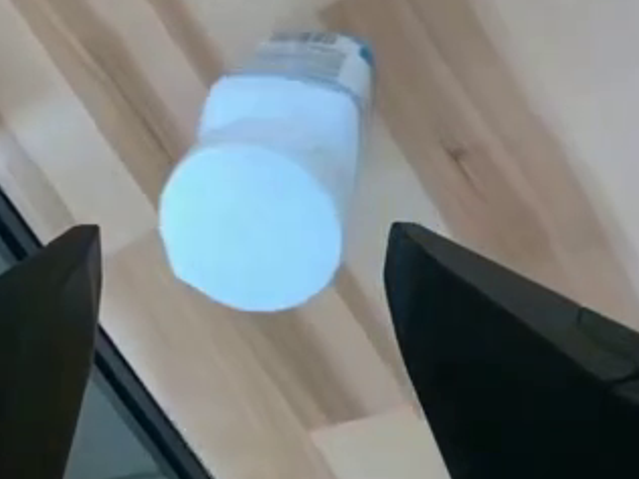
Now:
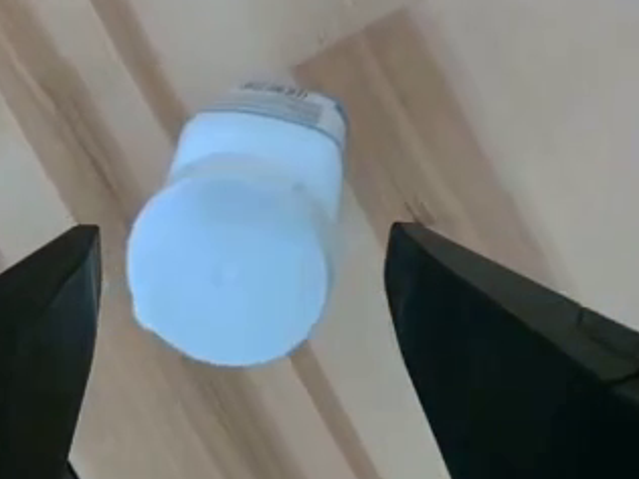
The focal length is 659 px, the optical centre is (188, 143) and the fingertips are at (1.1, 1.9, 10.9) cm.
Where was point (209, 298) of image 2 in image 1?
[237, 253]
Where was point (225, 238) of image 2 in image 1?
[248, 200]
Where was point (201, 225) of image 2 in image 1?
[226, 189]
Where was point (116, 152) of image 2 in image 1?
[158, 104]
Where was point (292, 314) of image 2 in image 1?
[312, 264]
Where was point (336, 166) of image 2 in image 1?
[355, 122]
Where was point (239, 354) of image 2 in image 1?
[273, 299]
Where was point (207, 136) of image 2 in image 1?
[232, 101]
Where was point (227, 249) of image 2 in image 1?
[251, 210]
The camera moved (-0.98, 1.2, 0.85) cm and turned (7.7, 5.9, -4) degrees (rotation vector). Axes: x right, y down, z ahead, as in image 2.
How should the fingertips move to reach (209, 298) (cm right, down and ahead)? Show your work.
Match in image 1: (237, 253)
Lens distortion: small
Without the rotation = (237, 253) rotated by (-7.7, -5.9, 4) degrees = (158, 347)
Parallax in x = 158 - 209 = -51 px
Pixels from centre = 158 - 188 = -30 px
Depth = (focal length * move right - pixels from centre * move ahead) / parallax = (659 * (-0.98) - (-30) * 0.85) / (-51) = (-645.82 - (-25.5)) / (-51) = -620.32 / (-51) = 12.2 cm
Right of the camera = (x - centre x) * depth / focal length = (209 - 188) * 12.2 / 659 = 0.4 cm
Down from the camera = (y - centre y) * depth / focal length = (298 - 143) * 12.2 / 659 = 2.9 cm
Offset = (right, down, depth) - fingertips = (0.4, 2.9, 12.2) - (1.1, 1.9, 10.9) = (-0.7, 1.0, 1.3) cm
Between the fingers? maybe
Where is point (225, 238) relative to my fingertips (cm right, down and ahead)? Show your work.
Match in image 1: (248, 200)
Lens distortion: small
Without the rotation = (248, 200) rotated by (-7.7, -5.9, 4) degrees = (173, 292)
Parallax in y = 292 - 238 = 54 px
Pixels from centre = 292 - 143 = 149 px
Depth = (focal length * move down - pixels from centre * move ahead) / parallax = (659 * 1.2 - 149 * 0.85) / 54 = (790.8 - 126.65) / 54 = 664.15 / 54 = 12.3 cm
Right of the camera = (x - centre x) * depth / focal length = (225 - 188) * 12.3 / 659 = 0.7 cm
Down from the camera = (y - centre y) * depth / focal length = (238 - 143) * 12.3 / 659 = 1.8 cm
Offset = (right, down, depth) - fingertips = (0.7, 1.8, 12.3) - (1.1, 1.9, 10.9) = (-0.4, -0.1, 1.4) cm
Between the fingers? maybe
